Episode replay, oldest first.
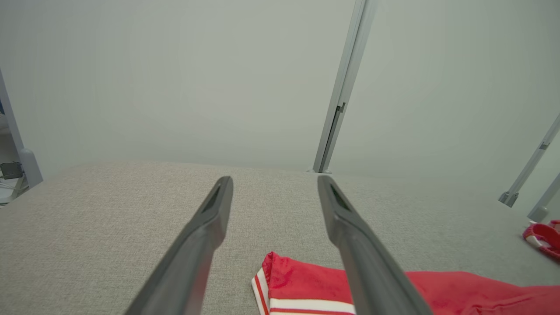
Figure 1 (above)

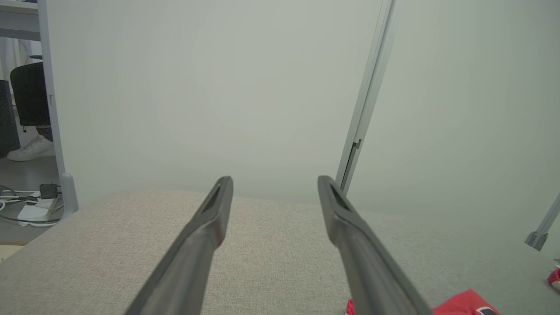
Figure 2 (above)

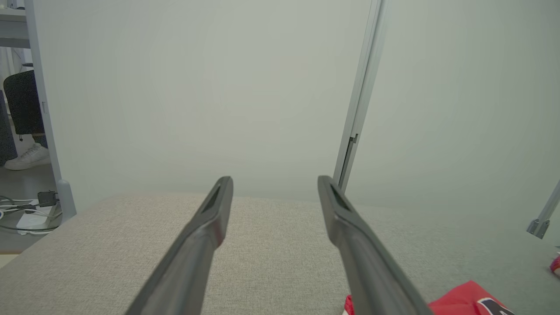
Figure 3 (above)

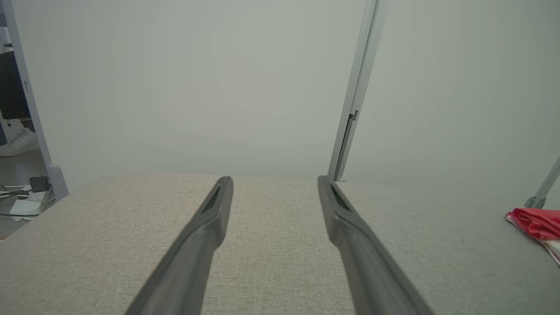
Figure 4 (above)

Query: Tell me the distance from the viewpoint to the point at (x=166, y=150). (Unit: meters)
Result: 0.705 metres
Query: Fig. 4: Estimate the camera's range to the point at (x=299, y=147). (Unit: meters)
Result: 0.755 metres
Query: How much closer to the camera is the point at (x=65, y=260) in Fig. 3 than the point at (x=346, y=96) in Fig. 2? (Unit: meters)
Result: 0.437 metres
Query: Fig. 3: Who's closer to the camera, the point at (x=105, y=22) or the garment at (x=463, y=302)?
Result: the garment at (x=463, y=302)
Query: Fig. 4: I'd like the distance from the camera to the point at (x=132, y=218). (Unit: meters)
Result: 0.320 metres
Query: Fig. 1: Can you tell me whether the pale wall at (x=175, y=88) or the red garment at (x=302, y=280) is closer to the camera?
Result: the red garment
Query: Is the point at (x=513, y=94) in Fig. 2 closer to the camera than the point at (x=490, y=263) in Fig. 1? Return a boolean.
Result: false
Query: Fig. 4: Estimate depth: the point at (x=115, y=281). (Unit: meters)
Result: 0.221 metres
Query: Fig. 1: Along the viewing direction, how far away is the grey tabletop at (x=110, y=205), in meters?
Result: 0.306 metres
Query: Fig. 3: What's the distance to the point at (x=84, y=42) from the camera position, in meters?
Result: 0.580 metres
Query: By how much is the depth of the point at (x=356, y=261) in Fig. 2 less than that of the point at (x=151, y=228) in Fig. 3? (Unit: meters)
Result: 0.296 metres
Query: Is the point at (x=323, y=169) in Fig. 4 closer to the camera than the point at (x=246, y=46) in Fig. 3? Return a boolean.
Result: false
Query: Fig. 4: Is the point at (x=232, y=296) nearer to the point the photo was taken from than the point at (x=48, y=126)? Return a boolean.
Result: true
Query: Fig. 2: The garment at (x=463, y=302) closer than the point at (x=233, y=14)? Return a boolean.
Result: true
